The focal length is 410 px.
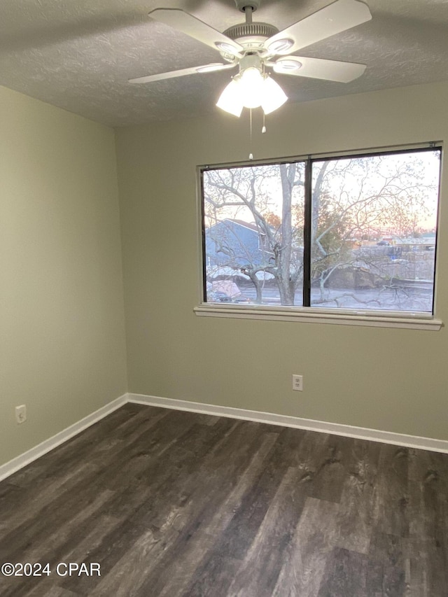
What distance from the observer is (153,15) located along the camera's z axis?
52.8 inches

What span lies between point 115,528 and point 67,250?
6.30ft

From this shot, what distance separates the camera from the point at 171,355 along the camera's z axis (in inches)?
143

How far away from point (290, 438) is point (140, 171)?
2473 millimetres

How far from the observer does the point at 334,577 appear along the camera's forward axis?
182 cm

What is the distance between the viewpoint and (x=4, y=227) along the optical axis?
259 cm

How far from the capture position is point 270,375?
3314 mm

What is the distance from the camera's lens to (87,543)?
6.70ft

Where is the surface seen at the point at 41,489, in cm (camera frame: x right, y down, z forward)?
(-110, 115, 250)

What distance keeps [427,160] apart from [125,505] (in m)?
2.86

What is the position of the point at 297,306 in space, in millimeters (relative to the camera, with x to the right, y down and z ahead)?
(570, 60, 3223)

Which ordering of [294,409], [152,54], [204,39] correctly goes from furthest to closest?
1. [294,409]
2. [152,54]
3. [204,39]

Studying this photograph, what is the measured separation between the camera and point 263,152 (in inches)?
122

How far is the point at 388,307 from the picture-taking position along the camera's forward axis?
2965 millimetres

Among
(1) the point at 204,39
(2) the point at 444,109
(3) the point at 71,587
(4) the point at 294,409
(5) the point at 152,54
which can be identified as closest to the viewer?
(1) the point at 204,39

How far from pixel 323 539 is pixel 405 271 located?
5.93 feet

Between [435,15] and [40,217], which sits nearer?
[435,15]

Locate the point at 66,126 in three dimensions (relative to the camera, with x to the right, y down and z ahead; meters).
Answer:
(-1.15, -1.26, 3.03)

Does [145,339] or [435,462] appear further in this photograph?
[145,339]

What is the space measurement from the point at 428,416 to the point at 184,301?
2.04m

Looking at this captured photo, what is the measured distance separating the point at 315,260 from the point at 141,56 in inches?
70.0

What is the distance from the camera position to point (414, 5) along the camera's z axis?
171 cm

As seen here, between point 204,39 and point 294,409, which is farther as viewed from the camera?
point 294,409
